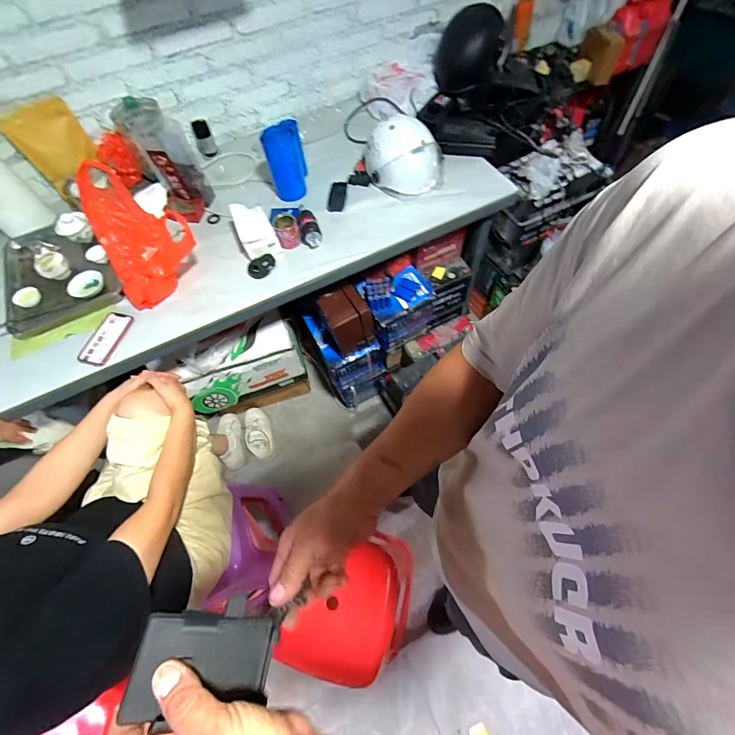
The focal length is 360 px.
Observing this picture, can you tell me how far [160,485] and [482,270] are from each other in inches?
55.26

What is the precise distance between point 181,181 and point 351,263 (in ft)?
1.85

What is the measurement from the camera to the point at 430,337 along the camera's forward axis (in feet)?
4.43

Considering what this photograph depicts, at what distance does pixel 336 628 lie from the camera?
84.5 centimetres

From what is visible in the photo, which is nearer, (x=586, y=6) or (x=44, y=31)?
(x=44, y=31)

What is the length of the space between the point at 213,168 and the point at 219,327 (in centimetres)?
69.2

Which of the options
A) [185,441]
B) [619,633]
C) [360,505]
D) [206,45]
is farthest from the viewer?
[206,45]

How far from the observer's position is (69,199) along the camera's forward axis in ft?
3.62

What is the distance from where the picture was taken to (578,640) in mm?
240

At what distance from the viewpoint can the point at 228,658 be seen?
0.29 meters

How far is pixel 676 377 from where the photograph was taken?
0.19m

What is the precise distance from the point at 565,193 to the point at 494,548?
1.24 metres

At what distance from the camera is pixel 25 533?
619 millimetres

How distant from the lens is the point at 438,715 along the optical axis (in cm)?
111.0

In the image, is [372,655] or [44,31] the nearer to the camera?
[372,655]

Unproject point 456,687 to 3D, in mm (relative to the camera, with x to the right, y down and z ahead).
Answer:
(281, 1013, 1148)

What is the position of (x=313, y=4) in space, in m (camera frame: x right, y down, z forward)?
(-0.166, -1.126, 1.121)

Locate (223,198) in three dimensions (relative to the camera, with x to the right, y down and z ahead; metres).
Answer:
(-0.447, -0.524, 1.123)

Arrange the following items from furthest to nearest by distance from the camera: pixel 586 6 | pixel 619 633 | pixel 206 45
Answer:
1. pixel 586 6
2. pixel 206 45
3. pixel 619 633

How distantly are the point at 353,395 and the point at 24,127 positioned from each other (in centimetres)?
129.8

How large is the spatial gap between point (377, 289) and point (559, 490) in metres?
0.94

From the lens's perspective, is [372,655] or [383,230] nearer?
[372,655]

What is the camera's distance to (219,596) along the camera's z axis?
926 millimetres
